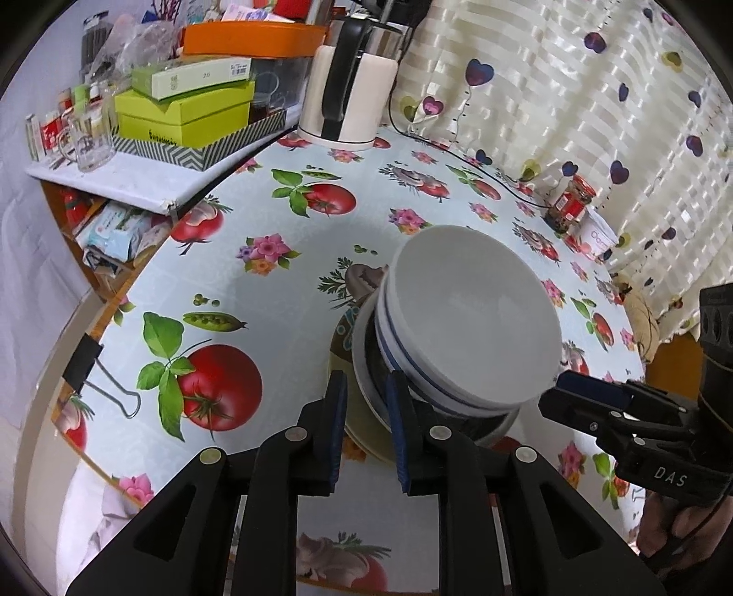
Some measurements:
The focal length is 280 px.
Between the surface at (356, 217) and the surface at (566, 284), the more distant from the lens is the surface at (566, 284).
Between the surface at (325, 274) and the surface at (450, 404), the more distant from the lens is the surface at (325, 274).
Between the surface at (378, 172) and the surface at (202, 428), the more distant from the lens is the surface at (378, 172).
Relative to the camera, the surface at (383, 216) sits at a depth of 0.334 m.
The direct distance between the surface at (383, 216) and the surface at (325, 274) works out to 0.124 m.
